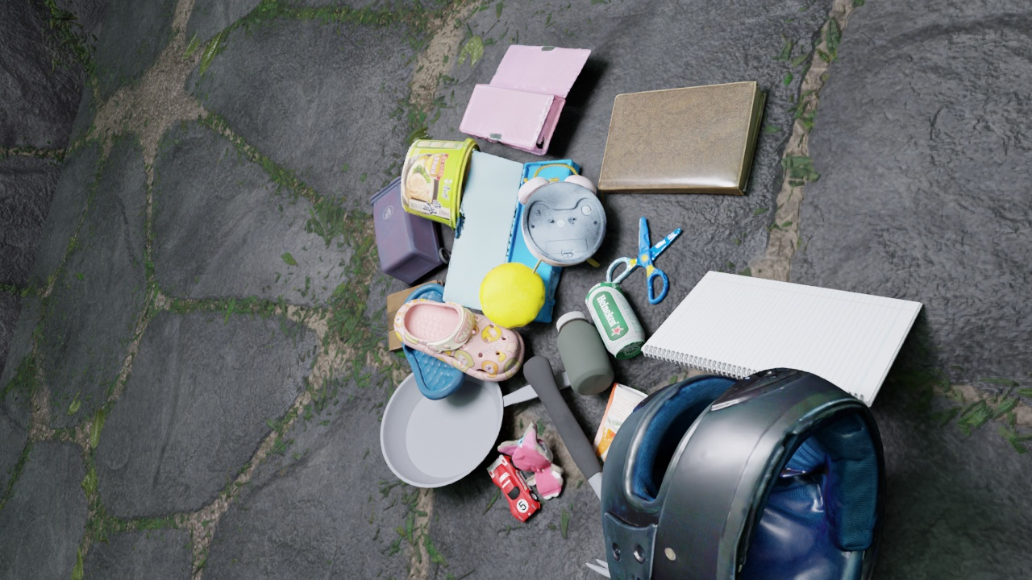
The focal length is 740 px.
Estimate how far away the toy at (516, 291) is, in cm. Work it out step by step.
Opposite edges: (511, 262), (511, 328)
Actual size across the view ≈ 9.4 cm
Size in pixels = 328 − 262 = 66 px
Depth = focal length × actual size ÷ size in pixels = 740 × 9.4 ÷ 66 = 105.4 cm
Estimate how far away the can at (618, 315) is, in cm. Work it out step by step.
Opposite edges: (598, 283), (634, 356)
Actual size across the view ≈ 10.8 cm
Size in pixels = √((634 − 598)² + (356 − 283)²) = 81 px
Depth = focal length × actual size ÷ size in pixels = 740 × 10.8 ÷ 81 = 98.7 cm
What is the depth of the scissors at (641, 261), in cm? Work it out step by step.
Opposite edges: (681, 229), (647, 297)
Actual size across the view ≈ 10.3 cm
Size in pixels = √((681 − 647)² + (297 − 229)²) = 76 px
Depth = focal length × actual size ÷ size in pixels = 740 × 10.3 ÷ 76 = 100.3 cm
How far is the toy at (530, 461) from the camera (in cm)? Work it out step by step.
Opposite edges: (517, 439), (556, 497)
Actual size across the view ≈ 9.5 cm
Size in pixels = √((556 − 517)² + (497 − 439)²) = 70 px
Depth = focal length × actual size ÷ size in pixels = 740 × 9.5 ÷ 70 = 100.4 cm
